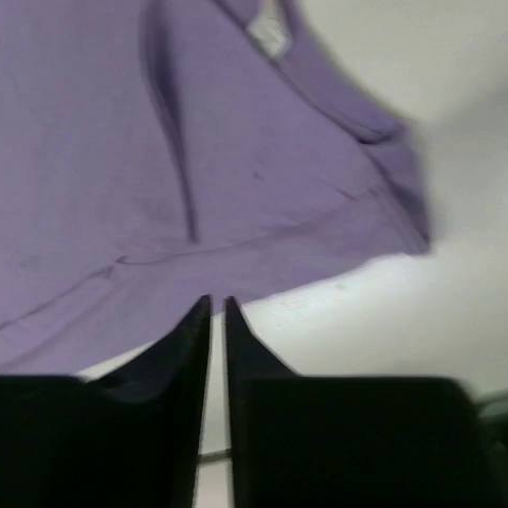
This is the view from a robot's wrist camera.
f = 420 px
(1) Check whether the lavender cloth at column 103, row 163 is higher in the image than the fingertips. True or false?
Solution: True
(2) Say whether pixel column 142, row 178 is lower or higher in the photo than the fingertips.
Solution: Higher
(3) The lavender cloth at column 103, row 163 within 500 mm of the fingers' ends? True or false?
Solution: True
